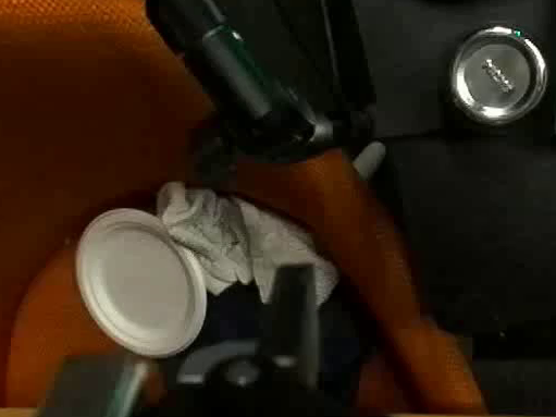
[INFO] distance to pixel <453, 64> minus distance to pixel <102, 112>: -134 mm
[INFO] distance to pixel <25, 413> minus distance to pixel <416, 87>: 137 mm
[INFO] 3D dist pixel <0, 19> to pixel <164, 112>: 125 mm
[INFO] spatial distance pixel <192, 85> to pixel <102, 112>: 87 mm
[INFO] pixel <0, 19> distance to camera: 578 mm
